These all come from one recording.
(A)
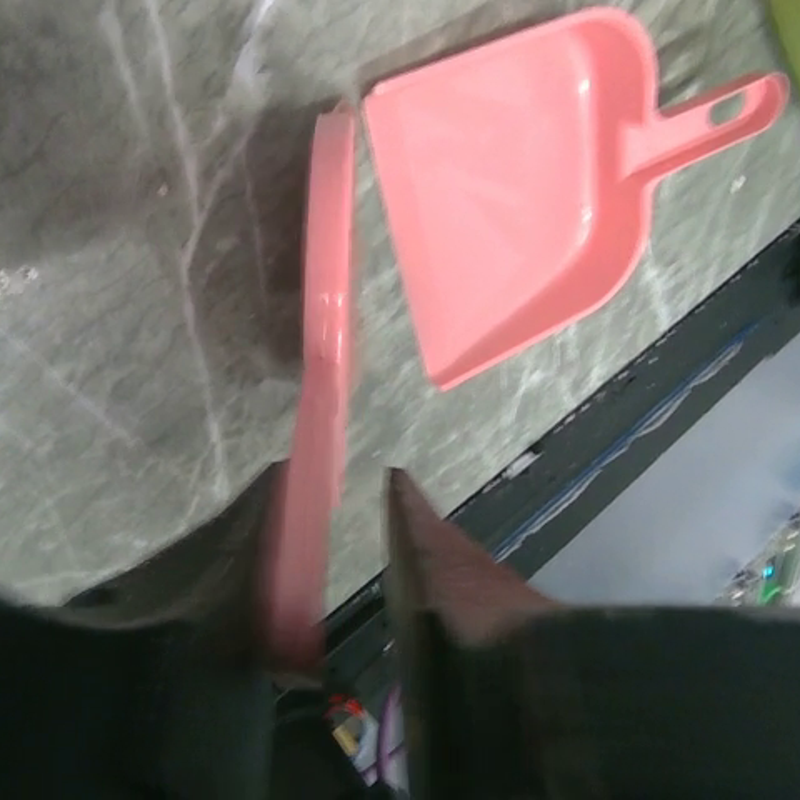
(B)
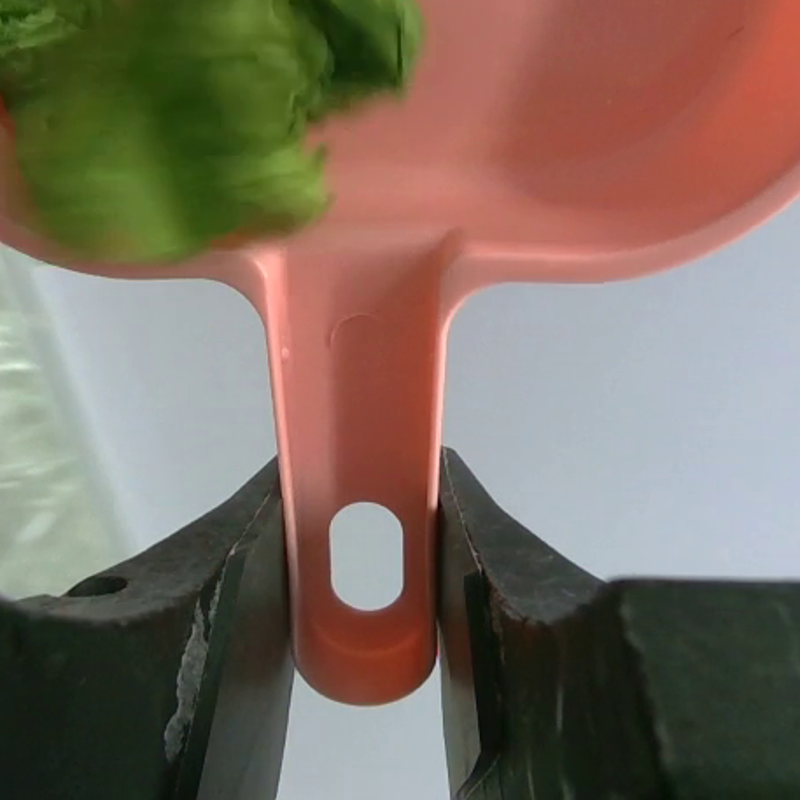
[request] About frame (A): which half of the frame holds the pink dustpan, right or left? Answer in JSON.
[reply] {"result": "right"}
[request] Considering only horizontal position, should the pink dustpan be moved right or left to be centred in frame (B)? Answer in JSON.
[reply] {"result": "left"}
